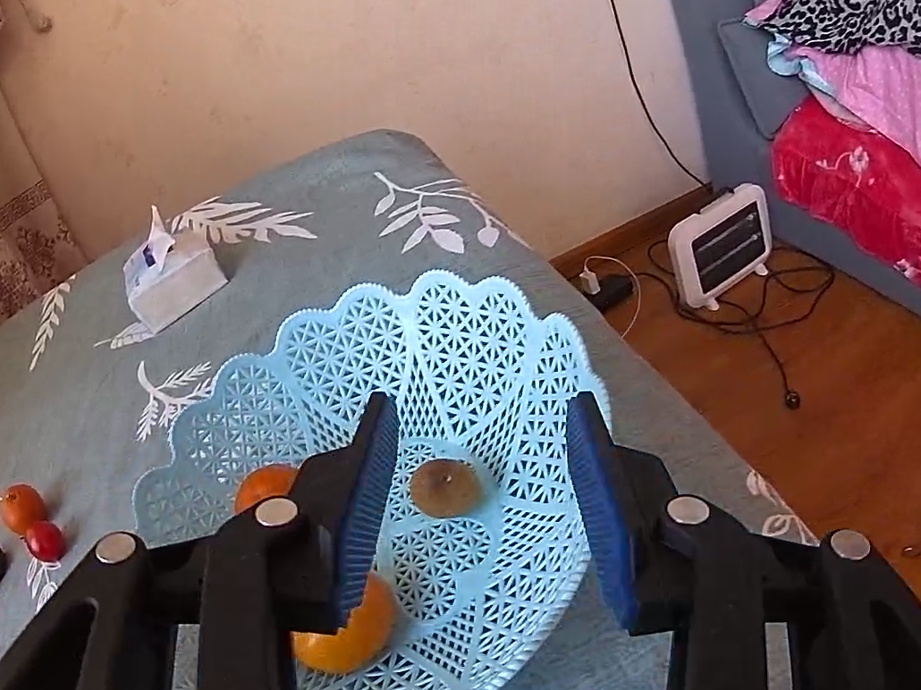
Q1. Does hugging the right side of the frame give less or more clearance from the tissue box located at x=192, y=276 than hugging the left side? Return JSON.
A1. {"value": "more"}

Q2. Counting pixel columns from the left edge, does the tissue box located at x=192, y=276 come after the middle column? Return JSON.
A2. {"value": "no"}

